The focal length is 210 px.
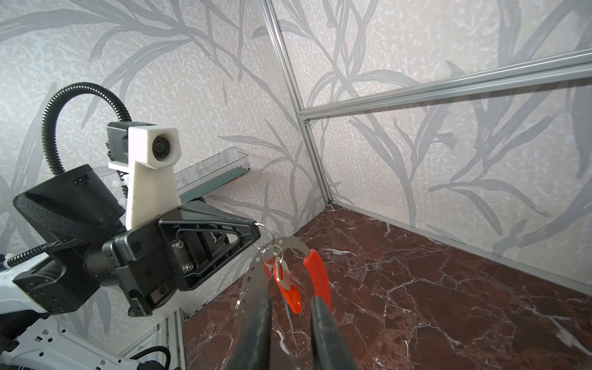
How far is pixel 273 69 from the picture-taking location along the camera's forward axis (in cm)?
78.1

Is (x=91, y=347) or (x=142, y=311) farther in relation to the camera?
(x=91, y=347)

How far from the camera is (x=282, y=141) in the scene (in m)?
0.851

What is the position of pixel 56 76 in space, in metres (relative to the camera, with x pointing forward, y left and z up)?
(0.507, 0.564, 0.252)

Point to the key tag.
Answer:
(290, 294)

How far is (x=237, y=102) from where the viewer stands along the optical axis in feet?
2.413

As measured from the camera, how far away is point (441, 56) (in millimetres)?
421

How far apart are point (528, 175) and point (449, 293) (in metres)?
0.272

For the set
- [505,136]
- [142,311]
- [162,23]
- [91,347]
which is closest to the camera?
[142,311]

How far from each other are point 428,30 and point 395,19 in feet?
0.250

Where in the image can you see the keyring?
[282,275]

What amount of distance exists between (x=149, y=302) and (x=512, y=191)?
64.2 cm

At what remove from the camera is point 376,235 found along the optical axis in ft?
2.246

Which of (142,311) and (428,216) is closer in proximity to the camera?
(142,311)

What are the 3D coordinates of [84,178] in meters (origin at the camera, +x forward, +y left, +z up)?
(0.202, 0.197, 0.007)

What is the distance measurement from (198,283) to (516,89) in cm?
56.2

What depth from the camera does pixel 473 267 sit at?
0.489 m

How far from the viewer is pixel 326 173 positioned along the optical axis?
0.945 m

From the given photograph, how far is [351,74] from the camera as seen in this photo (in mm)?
601
